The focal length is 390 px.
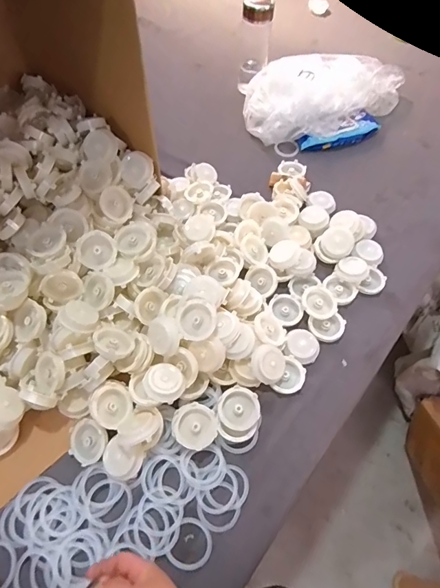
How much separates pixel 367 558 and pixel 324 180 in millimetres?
1041

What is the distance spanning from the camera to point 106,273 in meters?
0.612

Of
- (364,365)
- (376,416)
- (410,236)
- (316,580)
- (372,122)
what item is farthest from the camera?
(376,416)

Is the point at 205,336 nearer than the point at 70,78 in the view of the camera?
Yes

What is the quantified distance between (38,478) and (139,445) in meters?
0.148

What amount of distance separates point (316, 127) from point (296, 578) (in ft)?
3.982

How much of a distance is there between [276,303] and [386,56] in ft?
3.201

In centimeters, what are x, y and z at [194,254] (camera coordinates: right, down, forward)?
(-4.3, -6.5, 64.6)

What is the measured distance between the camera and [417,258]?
755 millimetres

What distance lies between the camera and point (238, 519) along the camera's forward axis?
51.2 centimetres

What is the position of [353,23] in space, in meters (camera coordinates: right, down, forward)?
(0.421, -0.852, 1.232)

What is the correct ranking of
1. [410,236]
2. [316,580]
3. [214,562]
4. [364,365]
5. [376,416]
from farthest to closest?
[376,416], [316,580], [410,236], [364,365], [214,562]

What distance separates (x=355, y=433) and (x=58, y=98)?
1238mm

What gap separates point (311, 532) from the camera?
1.157m

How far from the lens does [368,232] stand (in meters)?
0.752

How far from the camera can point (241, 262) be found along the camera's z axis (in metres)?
0.687

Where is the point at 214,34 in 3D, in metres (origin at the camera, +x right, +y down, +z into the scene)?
(-0.018, -0.782, 1.181)

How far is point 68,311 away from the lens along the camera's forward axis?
21.80 inches

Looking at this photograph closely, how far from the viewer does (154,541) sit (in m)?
0.492

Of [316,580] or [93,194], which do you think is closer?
[93,194]

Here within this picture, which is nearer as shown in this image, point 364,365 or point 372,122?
point 364,365

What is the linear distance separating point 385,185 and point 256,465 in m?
0.644

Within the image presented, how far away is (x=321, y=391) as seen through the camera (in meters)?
0.601
